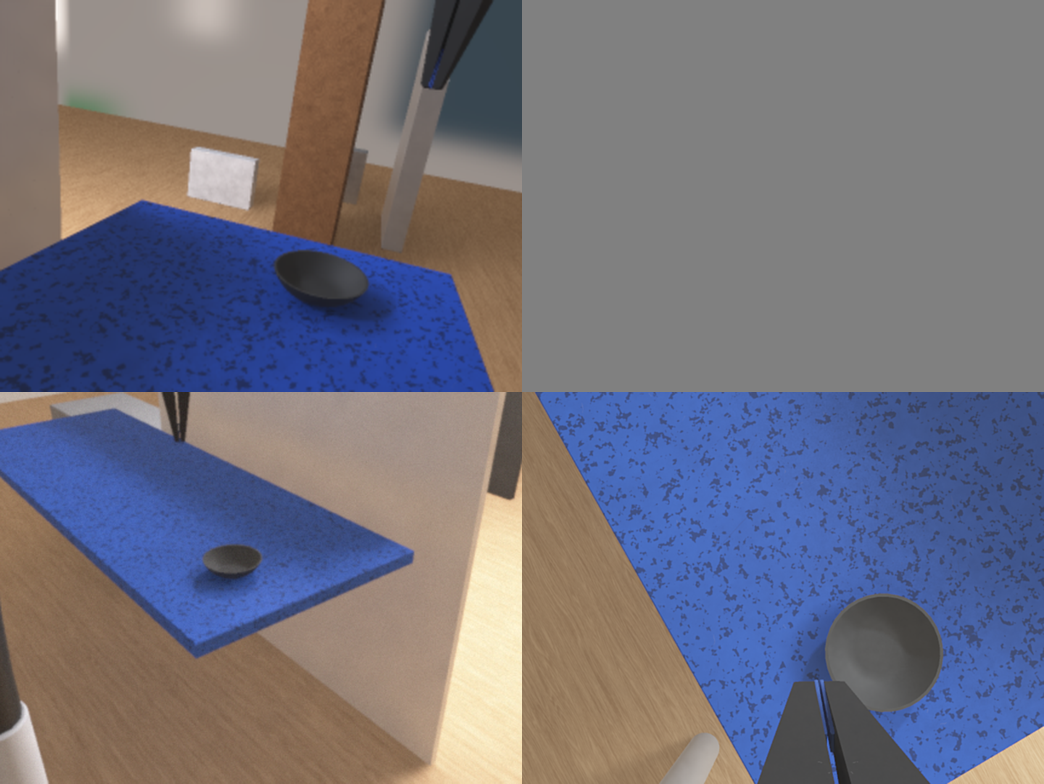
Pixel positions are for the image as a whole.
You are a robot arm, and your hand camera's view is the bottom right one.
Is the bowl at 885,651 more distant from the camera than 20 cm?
yes
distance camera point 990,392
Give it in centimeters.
The camera is 38.6 cm from point 990,392.
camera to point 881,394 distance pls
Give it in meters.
That's 0.388 m.
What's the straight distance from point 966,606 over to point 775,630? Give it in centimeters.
Estimated: 19.7 cm.
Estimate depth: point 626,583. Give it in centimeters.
I'd estimate 110.7 cm.
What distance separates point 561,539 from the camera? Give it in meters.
1.117 m, roughly.
